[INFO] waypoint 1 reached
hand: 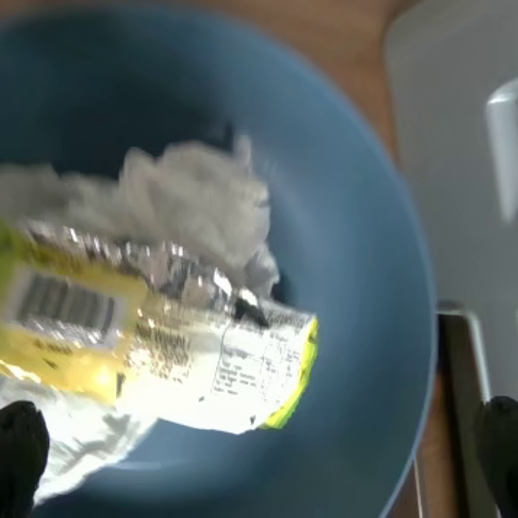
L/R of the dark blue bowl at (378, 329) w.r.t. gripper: right
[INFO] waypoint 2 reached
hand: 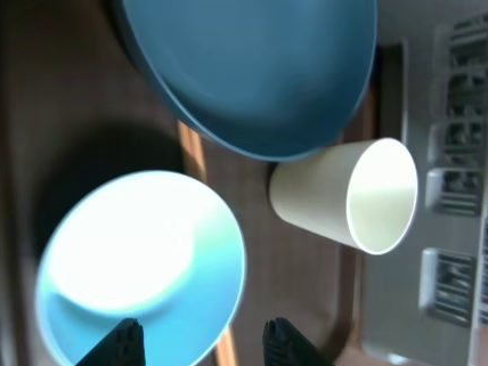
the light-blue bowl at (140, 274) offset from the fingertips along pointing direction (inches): 5.0
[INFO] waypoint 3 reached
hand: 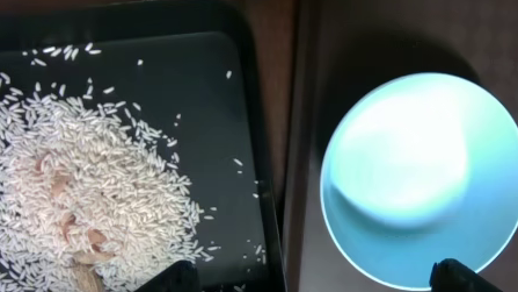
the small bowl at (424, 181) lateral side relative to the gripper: right
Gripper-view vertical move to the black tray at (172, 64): up
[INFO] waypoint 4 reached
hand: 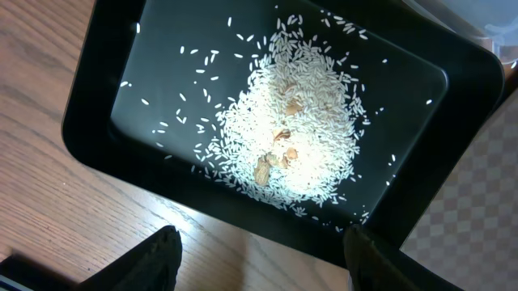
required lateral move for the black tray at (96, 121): left
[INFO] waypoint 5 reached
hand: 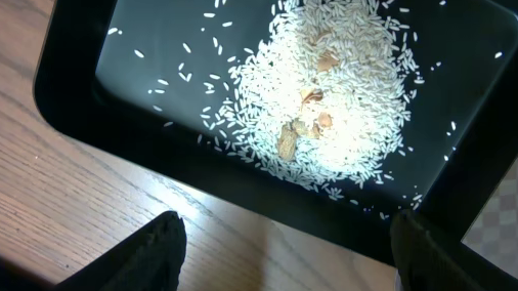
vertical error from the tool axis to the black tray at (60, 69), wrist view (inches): 0.3 up
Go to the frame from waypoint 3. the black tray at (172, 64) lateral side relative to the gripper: left
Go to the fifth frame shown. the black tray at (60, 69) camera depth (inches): 7.7
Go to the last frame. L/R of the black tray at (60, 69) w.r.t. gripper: left
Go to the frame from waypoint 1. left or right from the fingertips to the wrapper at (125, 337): left
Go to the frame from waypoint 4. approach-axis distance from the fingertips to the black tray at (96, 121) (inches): 5.1
